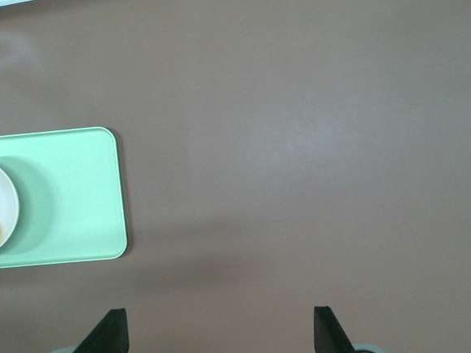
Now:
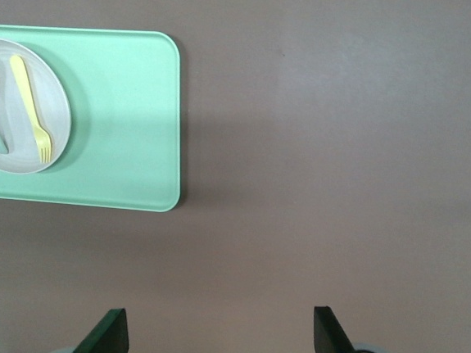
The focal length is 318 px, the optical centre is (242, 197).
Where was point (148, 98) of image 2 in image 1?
[96, 173]
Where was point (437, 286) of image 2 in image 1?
[344, 284]
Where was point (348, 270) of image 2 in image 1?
[271, 284]
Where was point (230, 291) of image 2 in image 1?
[179, 321]
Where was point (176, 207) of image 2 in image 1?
[126, 253]
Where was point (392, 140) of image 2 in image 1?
[277, 176]
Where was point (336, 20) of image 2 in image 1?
[219, 103]
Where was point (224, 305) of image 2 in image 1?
[176, 336]
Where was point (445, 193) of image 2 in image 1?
[326, 208]
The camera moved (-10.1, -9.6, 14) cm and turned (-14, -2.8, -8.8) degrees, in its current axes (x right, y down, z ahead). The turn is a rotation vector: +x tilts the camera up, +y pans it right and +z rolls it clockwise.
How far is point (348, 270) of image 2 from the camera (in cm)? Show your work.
In image 1: (271, 284)
Lens distortion: small
Corrected for the turn = (271, 284) rotated by (14, 2.8, 8.8) degrees = (278, 209)
Parallax in x = 278 - 348 = -70 px
Pixels from centre = 278 - 242 = 36 px
Depth = (focal length * move right - pixels from centre * move ahead) / parallax = (318 * (-10.1) - 36 * 14) / (-70) = (-3211.8 - 504) / (-70) = -3715.8 / (-70) = 53.1 cm
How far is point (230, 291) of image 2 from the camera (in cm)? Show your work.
In image 1: (179, 321)
Lens distortion: small
Corrected for the turn = (179, 321) rotated by (14, 2.8, 8.8) degrees = (187, 228)
Parallax in y = 228 - 291 = -63 px
Pixels from centre = 228 - 197 = 31 px
Depth = (focal length * move down - pixels from centre * move ahead) / parallax = (318 * (-9.6) - 31 * 14) / (-63) = (-3052.8 - 434) / (-63) = -3486.8 / (-63) = 55.3 cm
